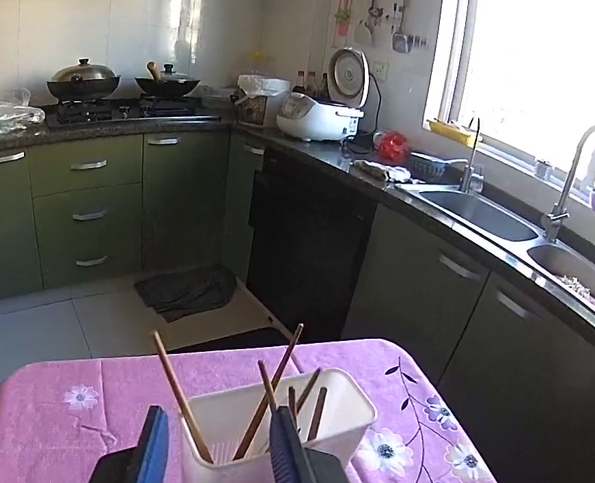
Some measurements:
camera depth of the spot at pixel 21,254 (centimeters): 147
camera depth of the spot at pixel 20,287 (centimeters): 153
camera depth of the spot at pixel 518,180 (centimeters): 138
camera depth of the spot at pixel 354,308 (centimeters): 135
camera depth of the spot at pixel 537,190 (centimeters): 133
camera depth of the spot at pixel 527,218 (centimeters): 133
